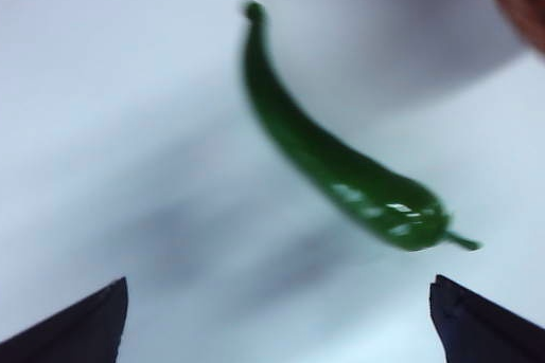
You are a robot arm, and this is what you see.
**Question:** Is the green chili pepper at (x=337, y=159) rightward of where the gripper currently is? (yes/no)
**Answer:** yes

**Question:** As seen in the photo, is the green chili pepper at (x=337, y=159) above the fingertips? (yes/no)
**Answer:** yes

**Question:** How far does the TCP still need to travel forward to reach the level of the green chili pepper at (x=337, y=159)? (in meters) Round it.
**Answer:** roughly 0.10 metres

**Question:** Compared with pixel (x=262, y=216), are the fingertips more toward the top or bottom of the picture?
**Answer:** bottom

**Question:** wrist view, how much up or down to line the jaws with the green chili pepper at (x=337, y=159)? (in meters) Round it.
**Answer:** 0.01 metres up

